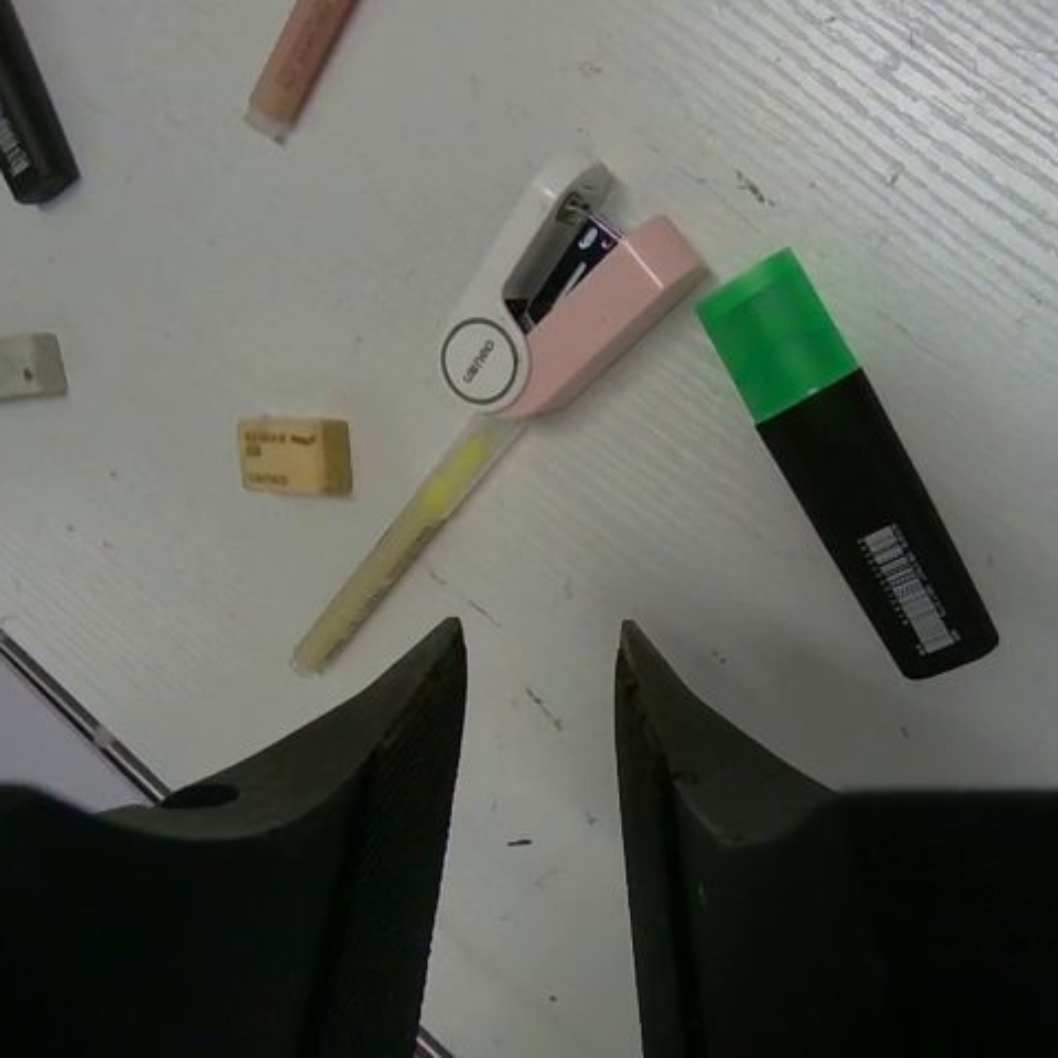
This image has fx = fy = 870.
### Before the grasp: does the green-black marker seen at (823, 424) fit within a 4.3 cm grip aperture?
Yes.

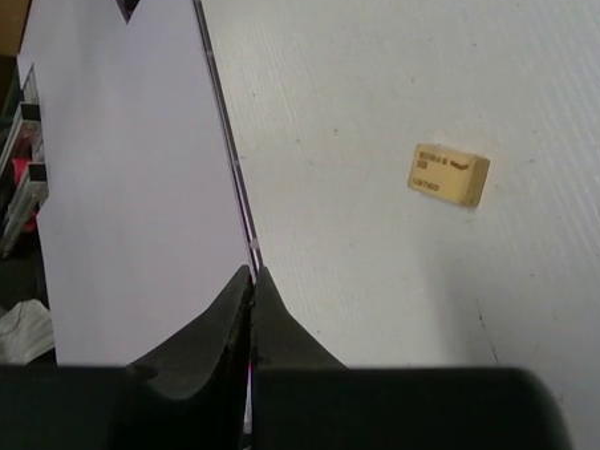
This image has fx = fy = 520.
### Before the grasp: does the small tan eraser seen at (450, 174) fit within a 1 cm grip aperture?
No.

